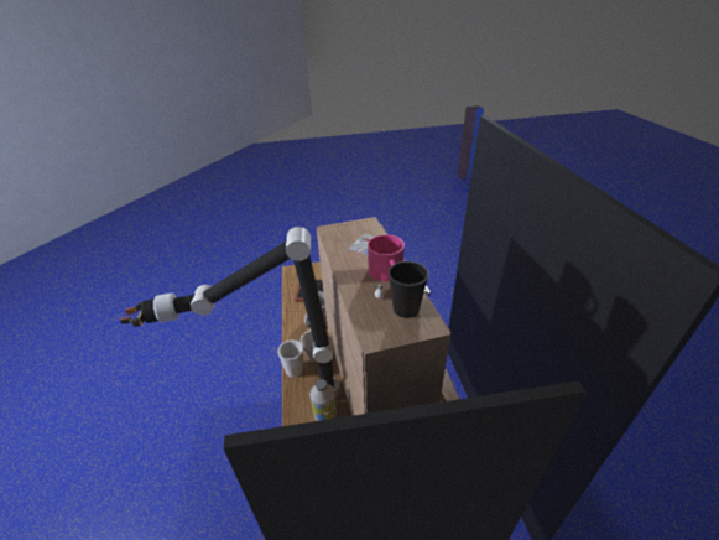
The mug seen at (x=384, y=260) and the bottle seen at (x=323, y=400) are 43.5 centimetres apart.
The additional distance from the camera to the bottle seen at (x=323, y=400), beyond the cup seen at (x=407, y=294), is 27.9 centimetres.
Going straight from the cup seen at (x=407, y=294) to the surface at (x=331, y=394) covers 44.8 centimetres.
